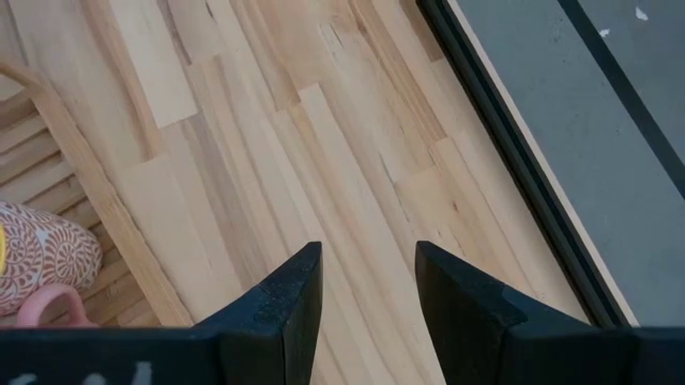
Identify whether the pink mug seen at (54,290) is left or right of the gripper in the image.
left
Which vertical way does the arm shift, in its camera's picture, to aim straight at the pink mug seen at (54,290)?
down
Along the line the hand is pointing, how far ahead of the fingertips does the pink mug seen at (54,290) lie?
approximately 10.4 centimetres
